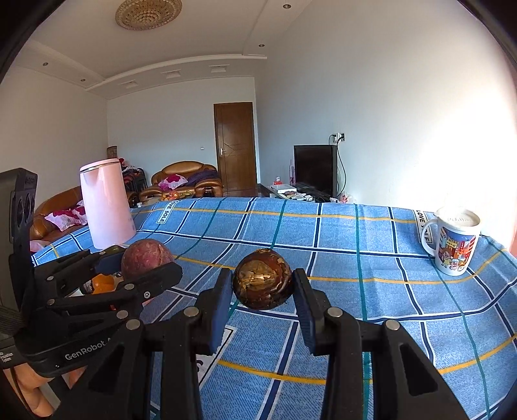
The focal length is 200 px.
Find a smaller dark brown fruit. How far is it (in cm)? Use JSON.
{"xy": [262, 285], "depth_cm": 10.6}
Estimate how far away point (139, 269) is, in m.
0.127
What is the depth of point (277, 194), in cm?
220.6
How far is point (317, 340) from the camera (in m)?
0.065
